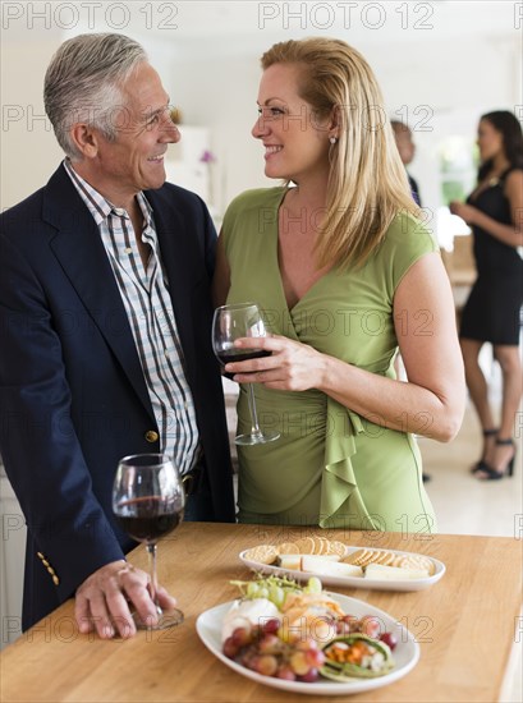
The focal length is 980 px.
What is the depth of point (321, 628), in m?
1.266
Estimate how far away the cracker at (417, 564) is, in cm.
154.3
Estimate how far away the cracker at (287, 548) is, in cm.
159.3
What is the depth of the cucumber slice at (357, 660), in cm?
121.7
